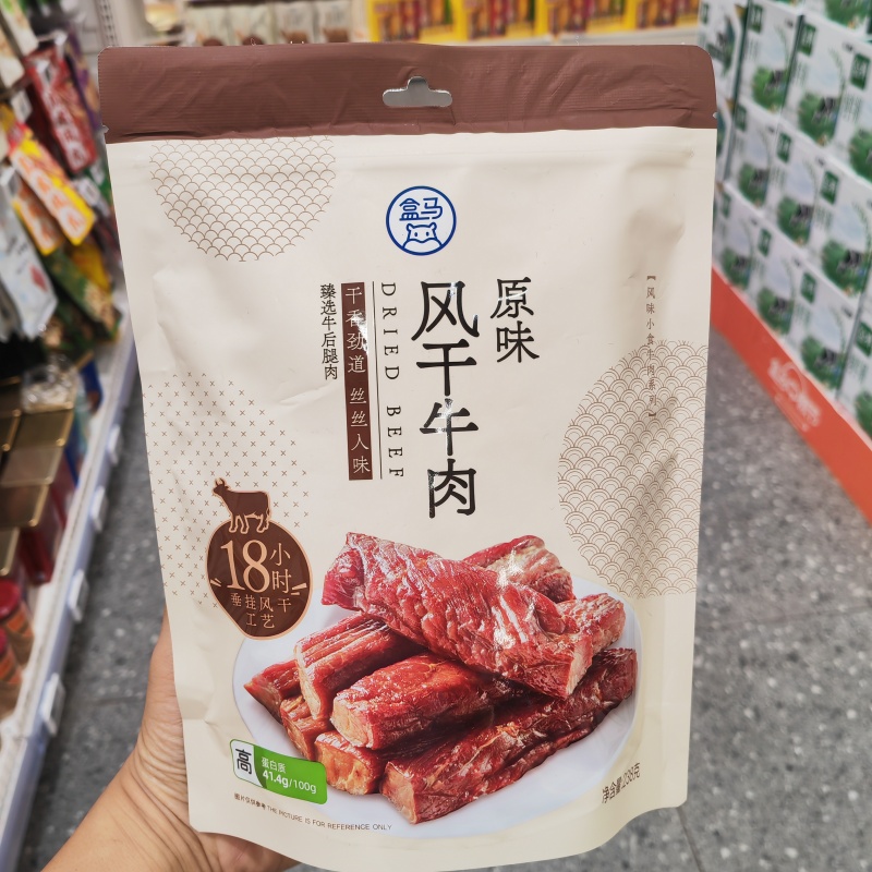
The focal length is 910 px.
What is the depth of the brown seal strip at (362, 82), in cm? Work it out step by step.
Edge pixels: (102, 94), (715, 82)
True span ≈ 20.7 cm
Apparent span = √((715 − 102)² + (94 − 82)²) = 613 px
Depth = focal length × true span / apparent span = 910 × 20.7 / 613 = 30.7 cm
